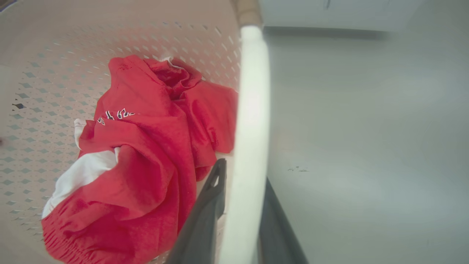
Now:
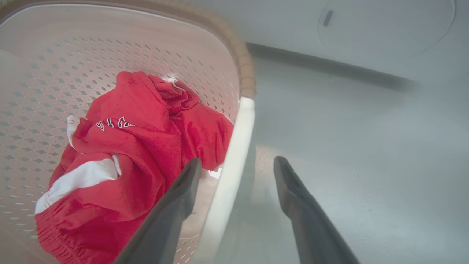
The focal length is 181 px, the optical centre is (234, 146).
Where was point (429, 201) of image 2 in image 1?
out of view
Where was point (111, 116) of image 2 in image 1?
moved
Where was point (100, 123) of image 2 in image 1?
moved
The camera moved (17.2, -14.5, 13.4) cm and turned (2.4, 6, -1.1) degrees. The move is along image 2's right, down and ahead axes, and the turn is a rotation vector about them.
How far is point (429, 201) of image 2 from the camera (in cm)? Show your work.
Same point in image 1: out of view, so can't triangulate
Depth by eye ≈ 17.1 cm
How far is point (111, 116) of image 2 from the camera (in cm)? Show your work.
Same point in image 1: it moved, so can't triangulate
Depth by eye ≈ 17.9 cm
